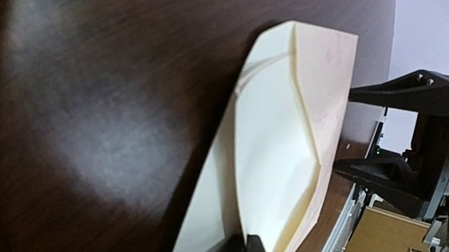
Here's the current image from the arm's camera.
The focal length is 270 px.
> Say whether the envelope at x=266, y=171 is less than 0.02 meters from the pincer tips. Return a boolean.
False
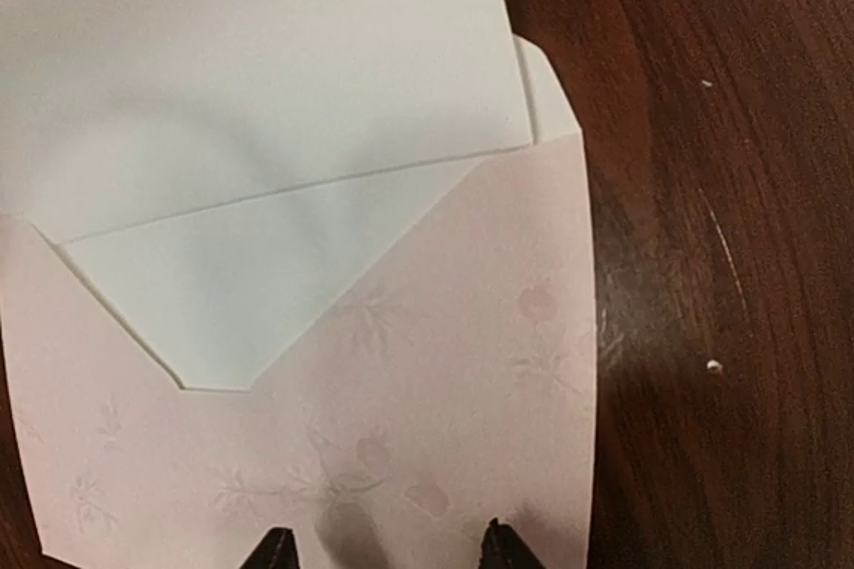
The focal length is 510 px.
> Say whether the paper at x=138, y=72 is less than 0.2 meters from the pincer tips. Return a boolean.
True
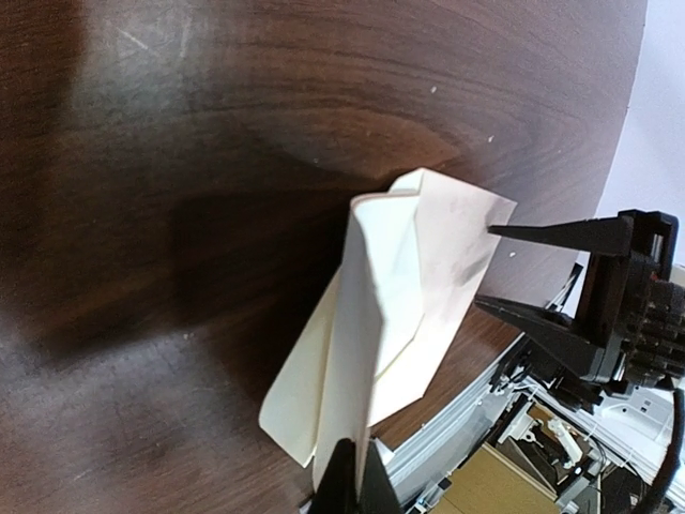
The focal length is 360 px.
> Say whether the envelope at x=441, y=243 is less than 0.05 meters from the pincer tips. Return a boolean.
False
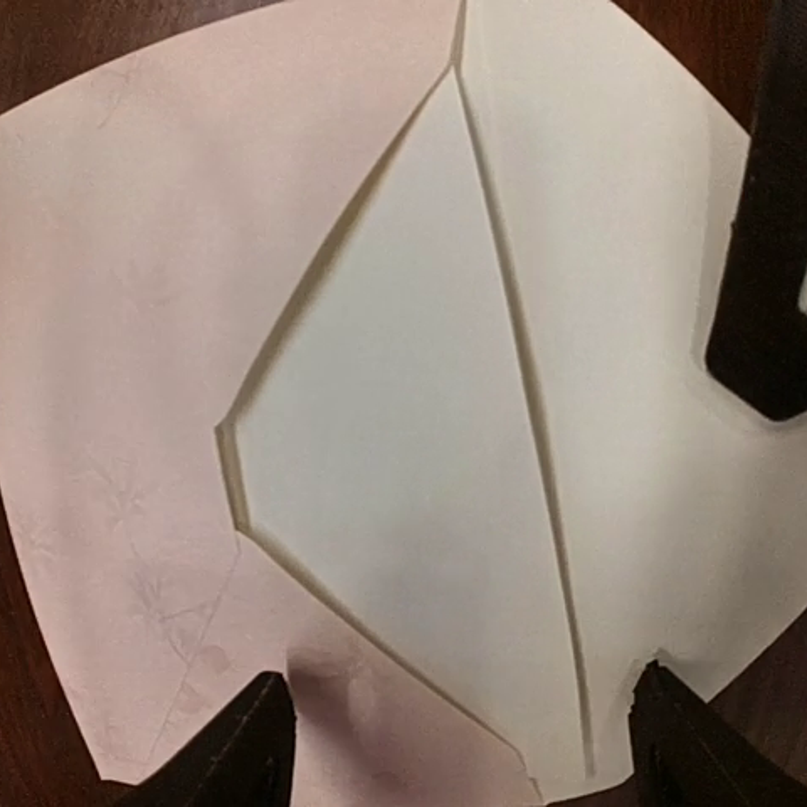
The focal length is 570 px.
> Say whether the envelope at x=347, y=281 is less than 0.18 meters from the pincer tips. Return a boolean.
True
